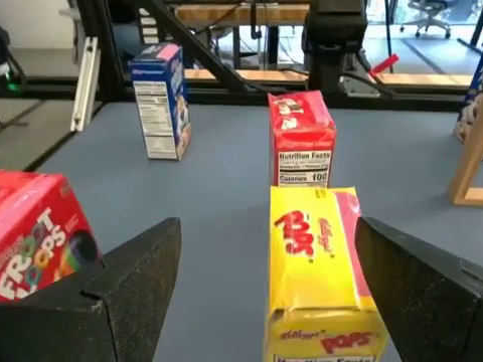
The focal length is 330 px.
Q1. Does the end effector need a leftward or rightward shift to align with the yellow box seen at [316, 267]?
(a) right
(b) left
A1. a

